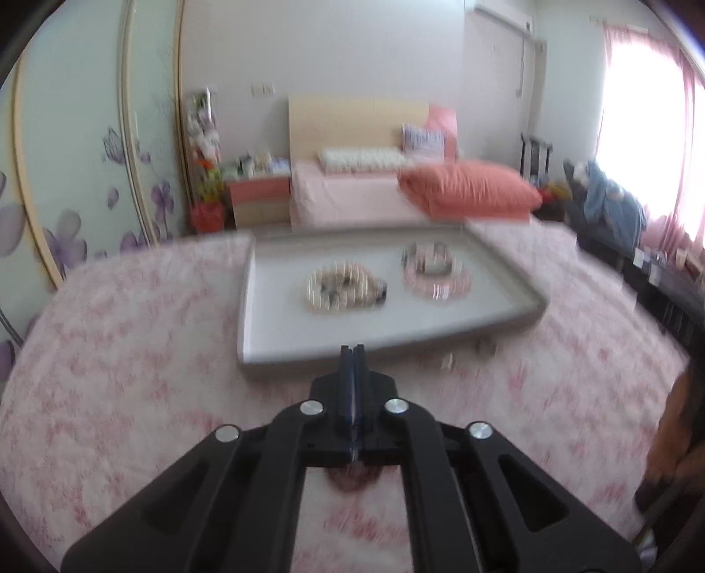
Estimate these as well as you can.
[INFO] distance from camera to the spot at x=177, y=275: 32cm
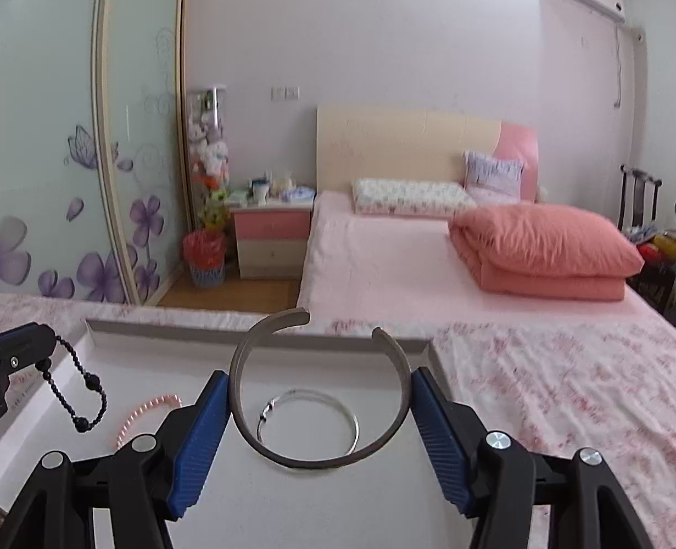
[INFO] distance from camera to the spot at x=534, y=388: 25cm
